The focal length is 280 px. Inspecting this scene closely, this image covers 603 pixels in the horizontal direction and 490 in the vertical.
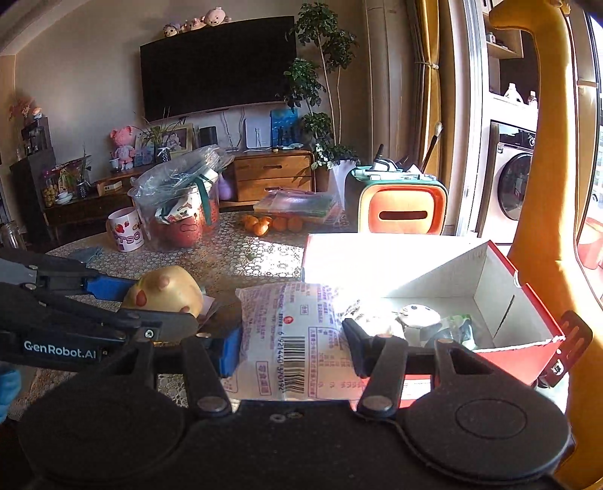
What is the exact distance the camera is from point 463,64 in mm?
1080

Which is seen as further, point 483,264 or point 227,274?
point 227,274

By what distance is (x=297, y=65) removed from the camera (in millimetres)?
1479

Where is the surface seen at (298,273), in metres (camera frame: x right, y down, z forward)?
(0.005, 0.029, 0.504)

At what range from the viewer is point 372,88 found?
1514 millimetres

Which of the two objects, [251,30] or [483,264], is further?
[251,30]

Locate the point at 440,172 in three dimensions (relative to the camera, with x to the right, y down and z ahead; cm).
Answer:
(89.0, -52.1, 151.2)

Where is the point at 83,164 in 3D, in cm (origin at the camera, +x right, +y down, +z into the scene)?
(-190.1, -83.6, 188.4)

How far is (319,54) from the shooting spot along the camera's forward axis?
1.525 metres

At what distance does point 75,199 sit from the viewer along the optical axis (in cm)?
185.8

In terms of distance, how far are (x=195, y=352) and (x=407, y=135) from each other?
5.917 feet

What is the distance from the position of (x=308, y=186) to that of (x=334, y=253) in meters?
1.503

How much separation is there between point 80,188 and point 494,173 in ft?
10.315

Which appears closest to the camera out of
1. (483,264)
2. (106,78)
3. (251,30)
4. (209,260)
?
(483,264)

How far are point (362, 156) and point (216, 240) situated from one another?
1509 mm

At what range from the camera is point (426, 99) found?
1.288 meters

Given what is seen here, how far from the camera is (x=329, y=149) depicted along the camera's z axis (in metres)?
1.726

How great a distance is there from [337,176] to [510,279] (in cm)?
158.6

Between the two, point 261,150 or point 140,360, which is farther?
point 261,150

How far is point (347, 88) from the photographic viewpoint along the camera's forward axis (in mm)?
1632

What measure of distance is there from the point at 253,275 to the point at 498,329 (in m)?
0.413

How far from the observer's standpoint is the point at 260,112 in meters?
1.905

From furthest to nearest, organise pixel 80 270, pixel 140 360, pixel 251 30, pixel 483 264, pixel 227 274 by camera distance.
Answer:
pixel 251 30 → pixel 227 274 → pixel 483 264 → pixel 80 270 → pixel 140 360
